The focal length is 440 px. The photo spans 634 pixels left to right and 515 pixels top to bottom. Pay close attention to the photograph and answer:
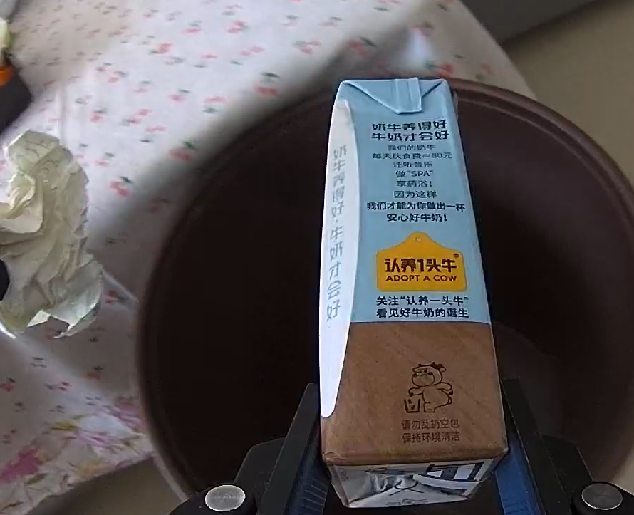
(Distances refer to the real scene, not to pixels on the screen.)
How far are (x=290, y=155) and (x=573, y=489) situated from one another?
0.250m

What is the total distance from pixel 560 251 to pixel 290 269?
18.1cm

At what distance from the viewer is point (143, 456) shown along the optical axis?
411 mm

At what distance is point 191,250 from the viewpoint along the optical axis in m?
0.284

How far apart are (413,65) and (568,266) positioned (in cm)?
15.1

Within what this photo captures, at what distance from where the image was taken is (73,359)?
1.029 ft

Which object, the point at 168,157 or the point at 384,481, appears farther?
the point at 168,157

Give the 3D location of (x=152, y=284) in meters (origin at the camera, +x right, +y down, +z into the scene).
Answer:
(-0.092, 0.015, 0.263)

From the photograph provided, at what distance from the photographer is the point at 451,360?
0.095 meters

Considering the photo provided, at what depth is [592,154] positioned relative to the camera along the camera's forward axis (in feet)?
0.664

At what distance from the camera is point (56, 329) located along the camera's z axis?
29.5 centimetres

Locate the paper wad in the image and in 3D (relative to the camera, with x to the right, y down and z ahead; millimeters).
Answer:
(39, 238), at (-113, -7, 176)

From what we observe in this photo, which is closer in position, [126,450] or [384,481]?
[384,481]

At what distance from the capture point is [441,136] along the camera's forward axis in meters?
0.124

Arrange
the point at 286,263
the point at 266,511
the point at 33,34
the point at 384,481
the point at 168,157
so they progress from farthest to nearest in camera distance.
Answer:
the point at 33,34, the point at 286,263, the point at 168,157, the point at 384,481, the point at 266,511

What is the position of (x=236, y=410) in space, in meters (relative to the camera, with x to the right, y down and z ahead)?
(-0.051, 0.092, 0.287)

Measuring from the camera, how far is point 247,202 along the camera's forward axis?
29.8 cm

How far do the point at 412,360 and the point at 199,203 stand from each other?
0.210 meters
